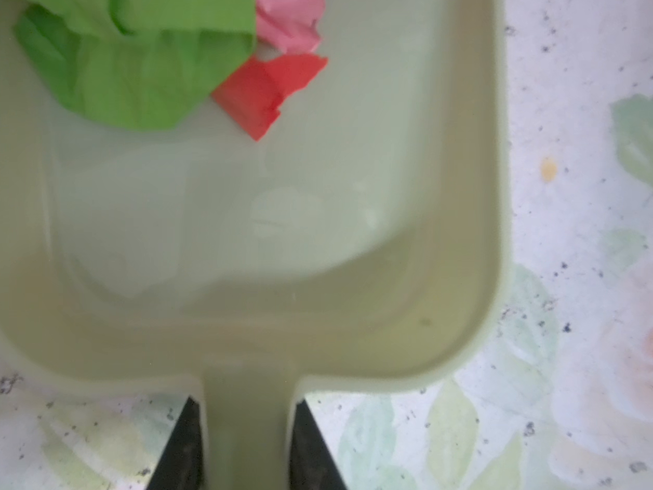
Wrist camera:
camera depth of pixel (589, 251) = 162 millimeters.
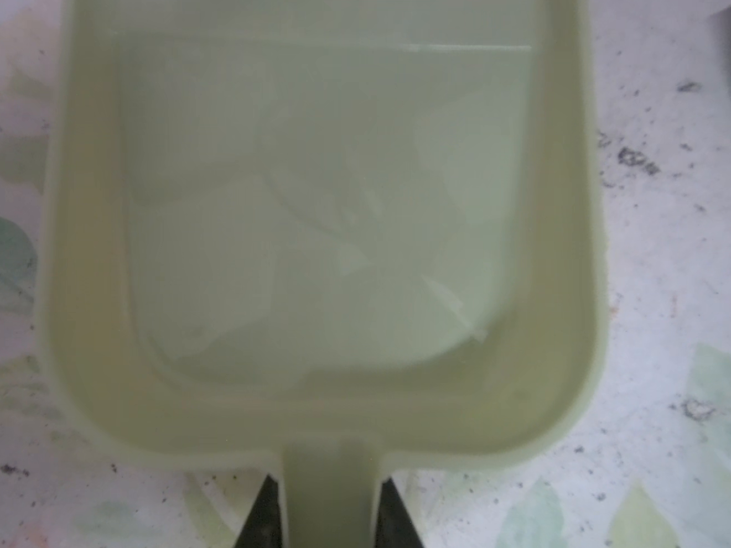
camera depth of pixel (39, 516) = 108 millimeters.
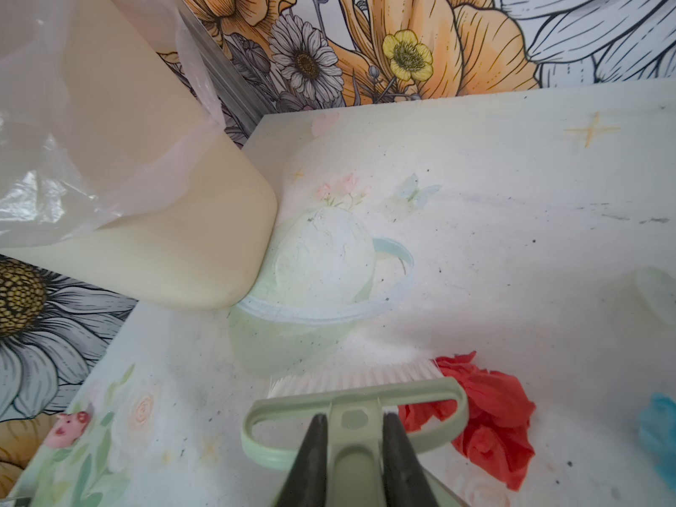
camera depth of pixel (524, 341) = 179 millimeters.
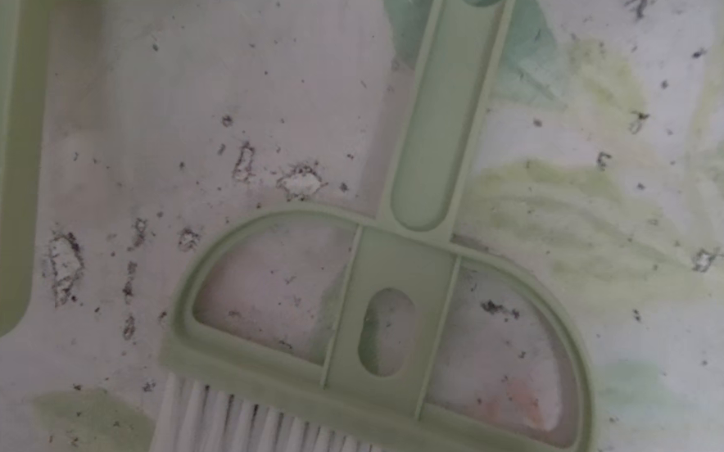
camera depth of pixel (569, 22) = 126 millimeters.
